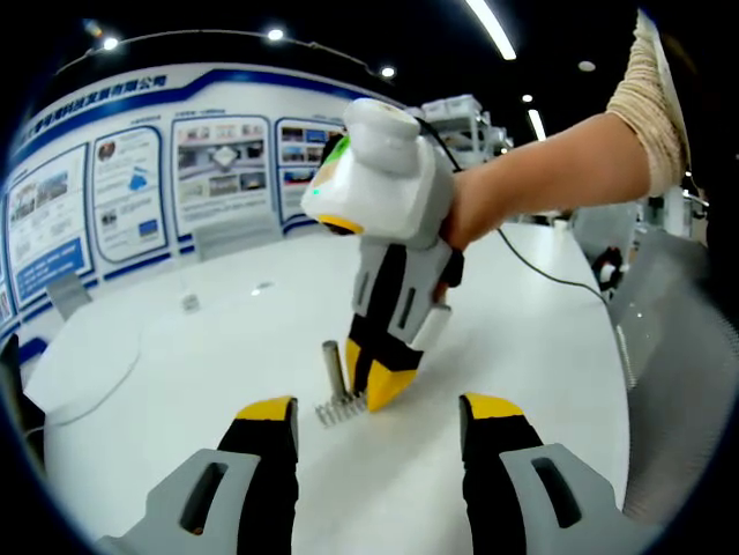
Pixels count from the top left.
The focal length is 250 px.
Question: What's the distance to pixel column 373, row 199 from the camera position (cm)?
Answer: 11.5 cm

Question: How much distance separates the camera from pixel column 337, row 390 (cm)?
Answer: 17.7 cm

Question: Work out how far pixel column 377, row 75 is from the camera's viewpoint. In cm, please.
Answer: 252.0 cm

Question: How much extra depth does pixel column 230, row 161 have over pixel column 574, row 242 (cm)?
Answer: 86.6 cm

